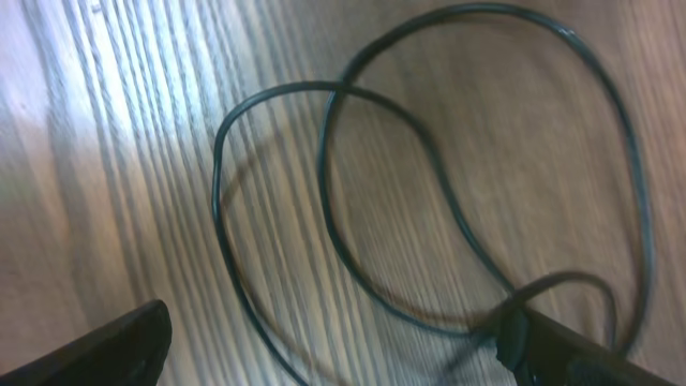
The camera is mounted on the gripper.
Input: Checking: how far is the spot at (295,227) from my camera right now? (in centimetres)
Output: 15.6 centimetres
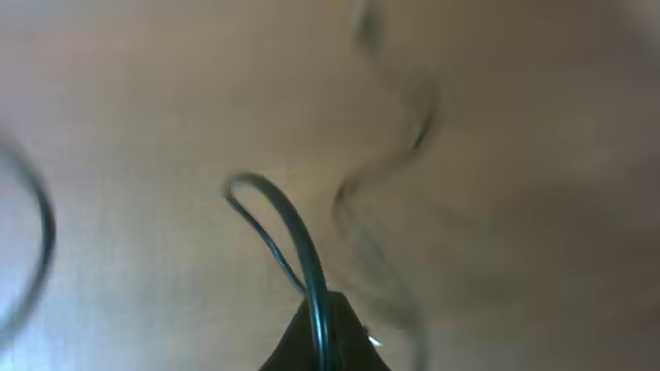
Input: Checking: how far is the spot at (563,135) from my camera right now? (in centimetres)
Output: 24.7 centimetres
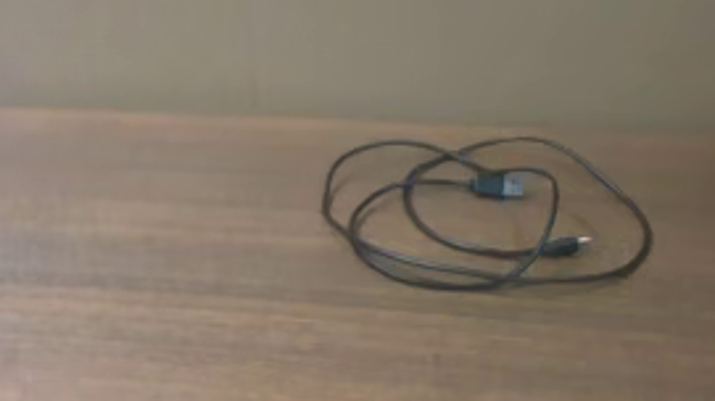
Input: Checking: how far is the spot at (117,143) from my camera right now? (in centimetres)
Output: 62.7 centimetres
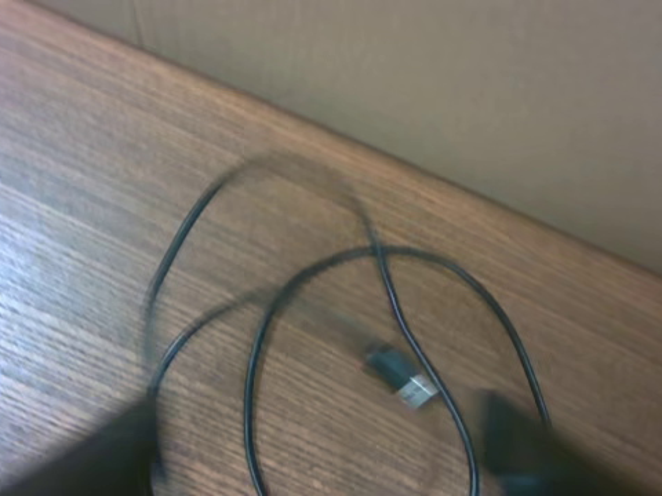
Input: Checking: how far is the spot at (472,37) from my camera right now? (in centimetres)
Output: 17.5 centimetres
